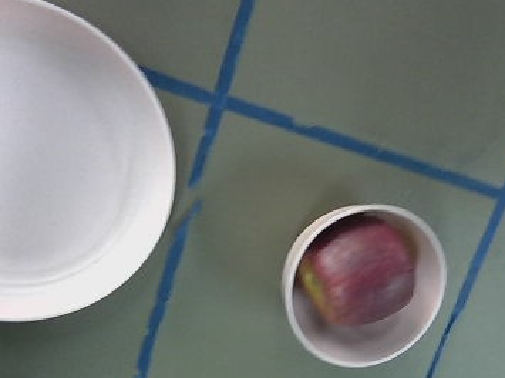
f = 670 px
Prompt: If the bowl at (366,344) were pushed directly toward the centre of the photo, which way would it move in the image, left or right?
Response: left

Prompt: If this photo were rotated 180 degrees, would the bowl at (366,344) end up left of centre?
Response: yes

Prompt: With columns numbered from the left edge, is the column shift that would bring the apple at (356,270) to the centre negative or positive?
Response: negative

